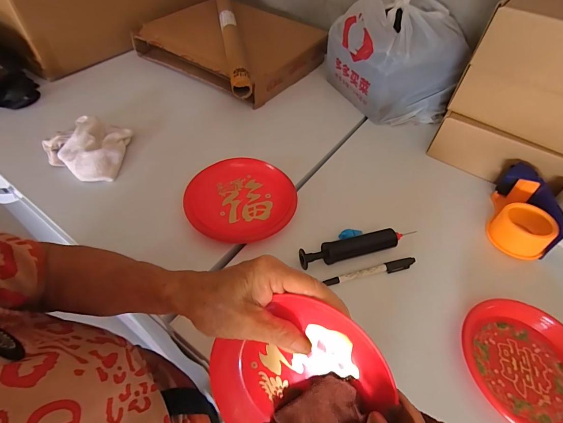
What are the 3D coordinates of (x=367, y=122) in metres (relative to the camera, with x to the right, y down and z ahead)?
(0.182, -0.189, 0.653)

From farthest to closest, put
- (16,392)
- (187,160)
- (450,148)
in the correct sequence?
(187,160) > (450,148) > (16,392)

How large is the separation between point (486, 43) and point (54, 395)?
0.638m

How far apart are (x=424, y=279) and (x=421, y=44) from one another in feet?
1.324

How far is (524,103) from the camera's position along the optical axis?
1.570 feet

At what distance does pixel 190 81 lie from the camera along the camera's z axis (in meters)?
0.699

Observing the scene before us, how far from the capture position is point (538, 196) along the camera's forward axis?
0.481 metres

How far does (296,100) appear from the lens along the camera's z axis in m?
0.688

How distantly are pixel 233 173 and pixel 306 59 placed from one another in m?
0.392

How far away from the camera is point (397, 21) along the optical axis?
57.1 centimetres

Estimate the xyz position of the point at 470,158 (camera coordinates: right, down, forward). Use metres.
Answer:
(0.338, -0.095, 0.550)

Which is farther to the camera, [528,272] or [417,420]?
[528,272]

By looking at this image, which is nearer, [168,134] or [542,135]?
[542,135]

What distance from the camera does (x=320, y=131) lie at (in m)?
0.618

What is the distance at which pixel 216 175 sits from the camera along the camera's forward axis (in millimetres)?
492

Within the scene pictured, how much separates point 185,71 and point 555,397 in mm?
829

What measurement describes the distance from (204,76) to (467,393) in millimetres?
729

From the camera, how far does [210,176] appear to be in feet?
1.607

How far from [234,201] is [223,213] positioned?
0.029 meters

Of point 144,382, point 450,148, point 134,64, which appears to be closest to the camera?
point 144,382

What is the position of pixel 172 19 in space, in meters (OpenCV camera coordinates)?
(-0.278, -0.489, 0.784)

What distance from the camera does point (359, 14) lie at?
0.564 meters

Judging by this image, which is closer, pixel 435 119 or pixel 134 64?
pixel 435 119
